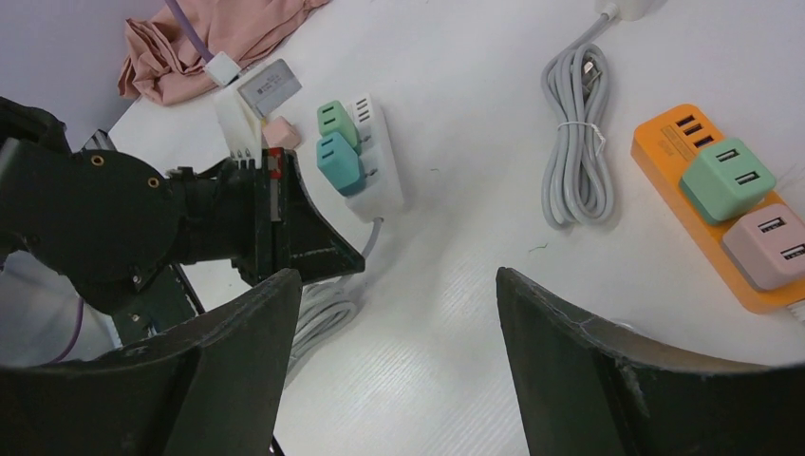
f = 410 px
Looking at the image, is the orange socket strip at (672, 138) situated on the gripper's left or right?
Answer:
right
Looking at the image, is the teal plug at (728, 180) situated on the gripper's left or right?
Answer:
right
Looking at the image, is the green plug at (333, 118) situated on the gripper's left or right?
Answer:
left
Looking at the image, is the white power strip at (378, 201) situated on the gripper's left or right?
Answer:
left
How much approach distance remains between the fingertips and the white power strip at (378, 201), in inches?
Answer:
around 7.1 in
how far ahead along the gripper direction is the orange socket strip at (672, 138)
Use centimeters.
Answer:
around 17.1 cm
